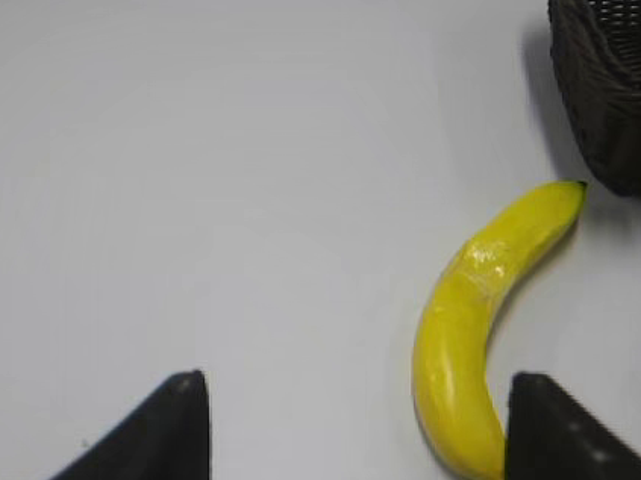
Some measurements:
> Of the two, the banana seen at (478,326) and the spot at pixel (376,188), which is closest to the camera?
The banana seen at (478,326).
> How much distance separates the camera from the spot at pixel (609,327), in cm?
39.8cm.
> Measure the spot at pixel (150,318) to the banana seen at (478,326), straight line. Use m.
0.171m.
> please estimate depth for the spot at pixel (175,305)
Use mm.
403mm.
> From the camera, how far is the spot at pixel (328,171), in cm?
46.4cm.
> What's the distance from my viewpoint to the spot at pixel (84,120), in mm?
486mm.
